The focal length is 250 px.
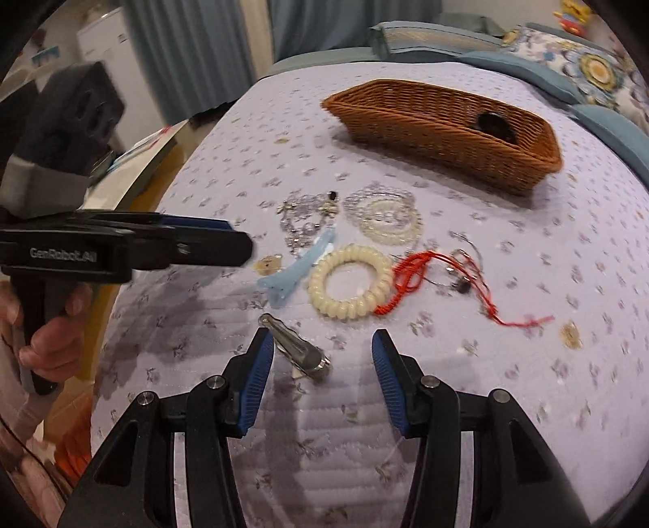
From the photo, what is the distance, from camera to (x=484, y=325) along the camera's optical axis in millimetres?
127

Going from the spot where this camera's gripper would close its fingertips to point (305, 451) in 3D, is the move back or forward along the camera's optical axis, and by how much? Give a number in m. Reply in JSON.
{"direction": "back", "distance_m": 0.030}

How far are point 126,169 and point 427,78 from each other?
108.4 cm

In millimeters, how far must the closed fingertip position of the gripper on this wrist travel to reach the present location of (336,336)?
11

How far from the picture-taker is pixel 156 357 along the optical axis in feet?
0.468

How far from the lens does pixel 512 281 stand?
5.52 inches

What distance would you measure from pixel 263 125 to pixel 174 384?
1.375 ft

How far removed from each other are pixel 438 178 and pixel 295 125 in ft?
0.816

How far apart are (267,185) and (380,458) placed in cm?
25.4

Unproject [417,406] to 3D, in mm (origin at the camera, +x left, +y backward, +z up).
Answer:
(-31, -68, -44)

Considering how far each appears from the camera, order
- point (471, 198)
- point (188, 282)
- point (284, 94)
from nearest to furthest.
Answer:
point (188, 282), point (471, 198), point (284, 94)

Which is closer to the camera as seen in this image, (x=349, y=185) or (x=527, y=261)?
(x=527, y=261)

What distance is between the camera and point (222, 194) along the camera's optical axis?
0.254 metres

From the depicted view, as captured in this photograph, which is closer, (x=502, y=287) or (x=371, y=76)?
(x=502, y=287)

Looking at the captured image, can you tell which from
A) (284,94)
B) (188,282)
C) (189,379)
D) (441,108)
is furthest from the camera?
(284,94)

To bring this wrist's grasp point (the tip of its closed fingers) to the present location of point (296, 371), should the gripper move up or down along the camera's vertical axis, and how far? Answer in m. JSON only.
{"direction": "down", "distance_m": 0.018}

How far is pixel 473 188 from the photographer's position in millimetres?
212

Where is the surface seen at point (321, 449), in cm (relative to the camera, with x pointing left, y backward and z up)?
(0.1, -9.9, -8.7)

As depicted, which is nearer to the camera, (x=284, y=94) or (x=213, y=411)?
(x=213, y=411)

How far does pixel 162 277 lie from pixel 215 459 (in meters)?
0.193

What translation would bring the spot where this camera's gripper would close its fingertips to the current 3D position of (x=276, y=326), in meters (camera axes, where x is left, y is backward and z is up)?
(0.028, -0.014, 0.003)

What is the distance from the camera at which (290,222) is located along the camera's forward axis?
209 mm

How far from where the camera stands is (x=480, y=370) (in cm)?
11.0

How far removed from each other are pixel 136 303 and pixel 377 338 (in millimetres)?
206

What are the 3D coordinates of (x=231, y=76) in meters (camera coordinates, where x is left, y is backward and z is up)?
(0.825, -1.631, 1.752)

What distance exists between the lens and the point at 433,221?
0.189 meters

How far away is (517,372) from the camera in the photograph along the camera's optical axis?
10.2 centimetres
